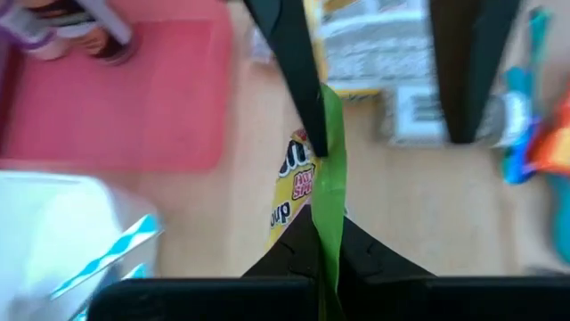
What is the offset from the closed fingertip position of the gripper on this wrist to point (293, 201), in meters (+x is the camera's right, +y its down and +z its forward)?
(-0.008, -0.003, 0.008)

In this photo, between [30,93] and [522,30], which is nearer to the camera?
[522,30]

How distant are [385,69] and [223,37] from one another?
170 millimetres

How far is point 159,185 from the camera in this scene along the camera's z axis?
27.9 cm

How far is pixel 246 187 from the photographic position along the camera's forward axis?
0.885 ft

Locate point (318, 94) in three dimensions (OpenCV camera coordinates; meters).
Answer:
(0.008, -0.018, 0.078)

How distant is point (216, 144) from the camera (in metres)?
0.280

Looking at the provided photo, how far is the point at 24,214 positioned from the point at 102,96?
0.132m

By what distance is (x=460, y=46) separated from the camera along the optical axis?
0.078 m

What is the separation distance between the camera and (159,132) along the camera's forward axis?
0.289m

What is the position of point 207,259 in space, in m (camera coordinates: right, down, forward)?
(-0.073, 0.087, 0.260)

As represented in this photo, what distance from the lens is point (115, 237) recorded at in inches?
7.89

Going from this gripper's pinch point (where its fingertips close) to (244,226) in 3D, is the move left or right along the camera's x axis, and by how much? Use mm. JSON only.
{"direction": "left", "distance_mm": 49}

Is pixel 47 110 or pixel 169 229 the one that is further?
pixel 47 110

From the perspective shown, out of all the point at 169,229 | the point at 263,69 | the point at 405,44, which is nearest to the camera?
the point at 405,44

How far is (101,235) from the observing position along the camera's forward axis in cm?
27.2

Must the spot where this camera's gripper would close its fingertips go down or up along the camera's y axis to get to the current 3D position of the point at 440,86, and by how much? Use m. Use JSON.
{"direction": "up", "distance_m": 0.043}

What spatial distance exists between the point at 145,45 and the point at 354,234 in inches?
12.75

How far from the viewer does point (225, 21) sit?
0.989 ft

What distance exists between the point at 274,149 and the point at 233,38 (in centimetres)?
12.9

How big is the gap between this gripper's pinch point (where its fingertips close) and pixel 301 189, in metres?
0.011

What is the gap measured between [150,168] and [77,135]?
9.2 cm

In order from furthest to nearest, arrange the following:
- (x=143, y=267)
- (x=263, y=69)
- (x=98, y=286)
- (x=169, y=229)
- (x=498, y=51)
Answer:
(x=263, y=69) > (x=169, y=229) > (x=98, y=286) > (x=143, y=267) > (x=498, y=51)

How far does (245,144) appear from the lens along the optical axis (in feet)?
0.913

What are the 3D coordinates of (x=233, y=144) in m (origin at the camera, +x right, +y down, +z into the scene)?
(-0.052, -0.019, 0.280)

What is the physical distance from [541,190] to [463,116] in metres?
0.240

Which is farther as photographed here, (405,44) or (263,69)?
(263,69)
